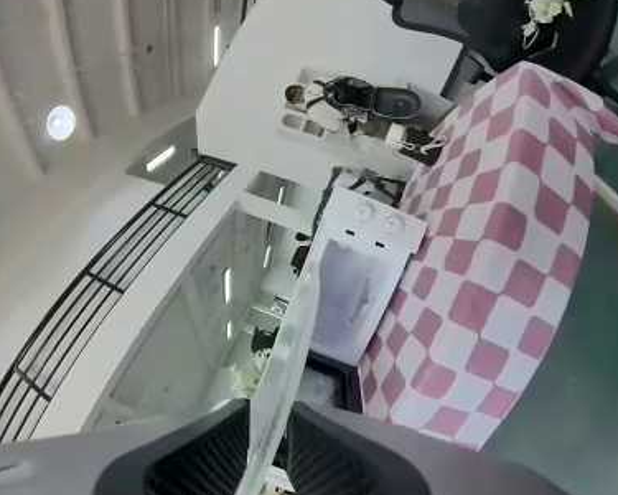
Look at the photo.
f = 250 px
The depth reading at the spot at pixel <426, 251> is 0.6 m.
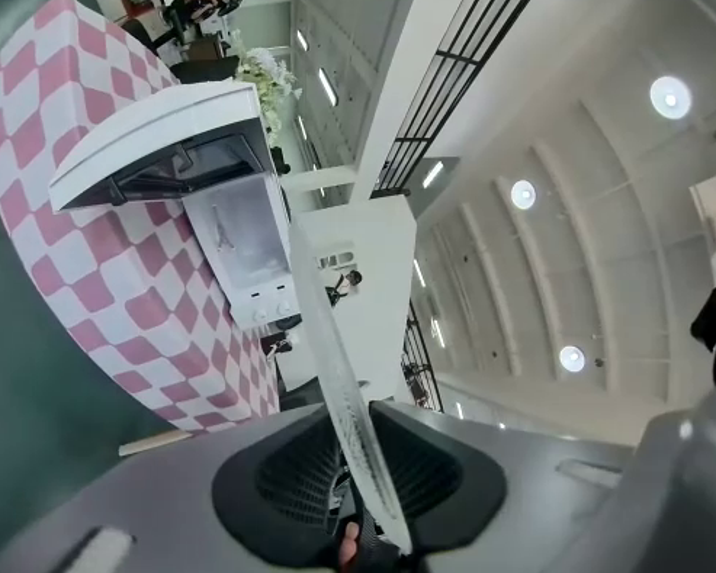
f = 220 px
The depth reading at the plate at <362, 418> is 0.1 m.
